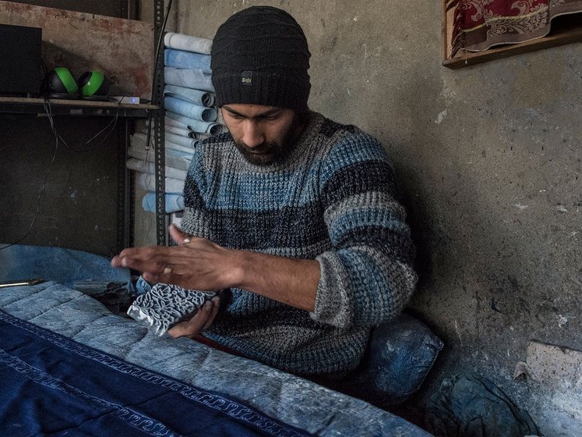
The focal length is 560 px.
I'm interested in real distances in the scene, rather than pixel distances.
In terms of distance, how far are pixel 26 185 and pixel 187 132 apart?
144 cm

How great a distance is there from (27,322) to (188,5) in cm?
249

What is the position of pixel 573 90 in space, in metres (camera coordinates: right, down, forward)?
(0.63, -0.28, 1.25)

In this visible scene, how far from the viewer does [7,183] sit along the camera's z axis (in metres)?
3.80

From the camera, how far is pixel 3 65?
9.24 ft

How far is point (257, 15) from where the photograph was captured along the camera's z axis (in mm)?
1486

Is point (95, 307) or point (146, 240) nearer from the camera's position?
point (95, 307)

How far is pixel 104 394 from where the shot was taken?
3.71 ft

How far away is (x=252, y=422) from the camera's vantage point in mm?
1016

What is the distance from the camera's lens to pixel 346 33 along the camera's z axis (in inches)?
80.7

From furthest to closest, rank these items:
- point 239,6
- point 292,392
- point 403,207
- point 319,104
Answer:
1. point 239,6
2. point 319,104
3. point 403,207
4. point 292,392

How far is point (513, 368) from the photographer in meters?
1.44

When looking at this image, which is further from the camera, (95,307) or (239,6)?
(239,6)

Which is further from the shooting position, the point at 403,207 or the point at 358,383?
the point at 358,383

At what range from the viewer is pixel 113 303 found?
3.12m

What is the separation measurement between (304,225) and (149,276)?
603 mm

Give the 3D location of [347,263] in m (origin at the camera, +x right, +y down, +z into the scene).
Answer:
(0.12, 0.10, 1.21)

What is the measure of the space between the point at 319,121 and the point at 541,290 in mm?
759

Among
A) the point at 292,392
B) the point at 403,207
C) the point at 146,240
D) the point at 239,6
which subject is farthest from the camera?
the point at 146,240

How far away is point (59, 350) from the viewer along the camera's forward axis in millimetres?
1393

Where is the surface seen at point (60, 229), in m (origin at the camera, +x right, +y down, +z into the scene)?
(-1.64, 0.08, 4.00)

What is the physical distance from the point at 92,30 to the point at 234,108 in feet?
7.42

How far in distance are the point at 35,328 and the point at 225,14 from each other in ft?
6.80
